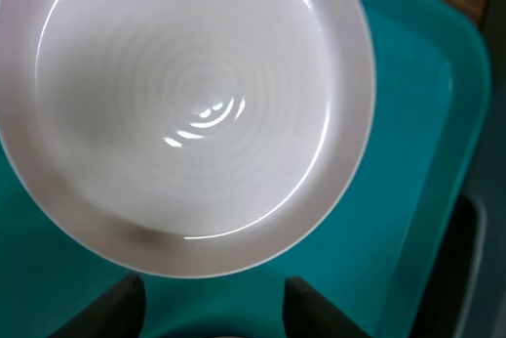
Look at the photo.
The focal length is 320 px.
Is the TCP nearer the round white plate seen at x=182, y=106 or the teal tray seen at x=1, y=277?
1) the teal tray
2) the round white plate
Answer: 2) the round white plate
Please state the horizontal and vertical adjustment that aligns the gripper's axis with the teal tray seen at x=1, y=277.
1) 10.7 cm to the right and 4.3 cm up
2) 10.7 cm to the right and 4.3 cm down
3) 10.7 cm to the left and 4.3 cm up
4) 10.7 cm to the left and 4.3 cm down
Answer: 4) 10.7 cm to the left and 4.3 cm down
